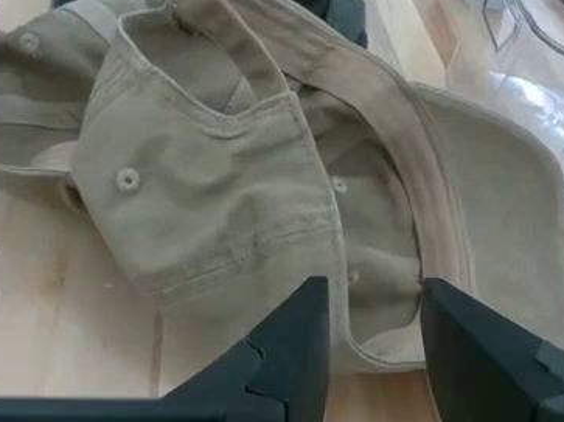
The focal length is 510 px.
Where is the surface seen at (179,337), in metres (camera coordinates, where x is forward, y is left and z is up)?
(0.229, 0.045, -0.056)

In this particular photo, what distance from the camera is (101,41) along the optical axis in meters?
0.267

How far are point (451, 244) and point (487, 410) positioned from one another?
0.200 metres

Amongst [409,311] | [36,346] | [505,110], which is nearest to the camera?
[36,346]

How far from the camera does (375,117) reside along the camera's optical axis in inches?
10.37

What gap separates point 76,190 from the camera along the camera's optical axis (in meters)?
0.220

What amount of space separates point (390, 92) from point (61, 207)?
0.177 m

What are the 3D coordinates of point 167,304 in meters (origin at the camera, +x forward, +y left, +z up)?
(0.200, 0.044, -0.036)

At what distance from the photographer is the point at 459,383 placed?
0.080 m

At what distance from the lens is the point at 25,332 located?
0.219 metres

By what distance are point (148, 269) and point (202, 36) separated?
0.333ft

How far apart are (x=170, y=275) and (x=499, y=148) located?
0.644ft

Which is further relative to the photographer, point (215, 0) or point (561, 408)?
point (215, 0)

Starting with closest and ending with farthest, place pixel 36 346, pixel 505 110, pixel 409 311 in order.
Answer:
pixel 36 346, pixel 409 311, pixel 505 110

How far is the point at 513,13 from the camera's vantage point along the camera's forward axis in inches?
11.71

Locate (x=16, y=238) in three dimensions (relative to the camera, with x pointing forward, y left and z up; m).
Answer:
(0.246, 0.123, -0.013)

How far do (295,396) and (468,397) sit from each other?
3.1 cm

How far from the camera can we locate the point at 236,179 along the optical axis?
19.4cm

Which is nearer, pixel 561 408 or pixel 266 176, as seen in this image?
pixel 561 408

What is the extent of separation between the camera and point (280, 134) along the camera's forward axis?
0.627 ft

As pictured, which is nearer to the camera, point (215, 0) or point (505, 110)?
point (215, 0)

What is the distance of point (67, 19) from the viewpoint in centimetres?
26.9
